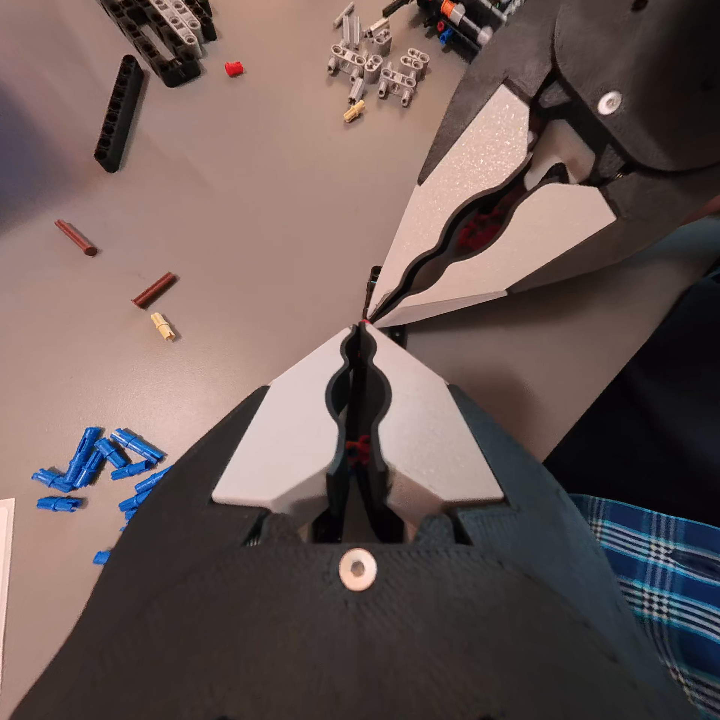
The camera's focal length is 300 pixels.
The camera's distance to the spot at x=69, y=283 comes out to 15 cm.
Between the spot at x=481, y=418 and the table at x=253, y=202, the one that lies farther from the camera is the table at x=253, y=202.
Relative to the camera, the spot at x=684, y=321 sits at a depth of 18 cm.
